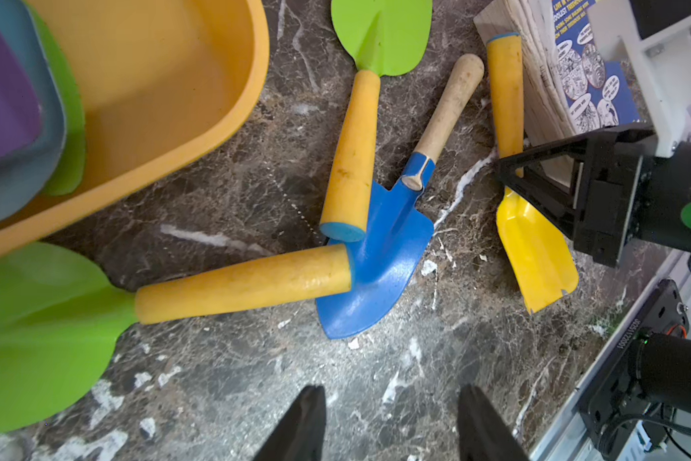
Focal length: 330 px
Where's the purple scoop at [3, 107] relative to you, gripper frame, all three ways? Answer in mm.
142 mm left, 66 mm up, 63 mm forward
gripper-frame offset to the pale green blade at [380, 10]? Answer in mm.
7 mm left, 102 mm up, 198 mm forward
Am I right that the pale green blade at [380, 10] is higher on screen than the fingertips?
yes
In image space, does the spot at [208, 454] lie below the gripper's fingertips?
yes
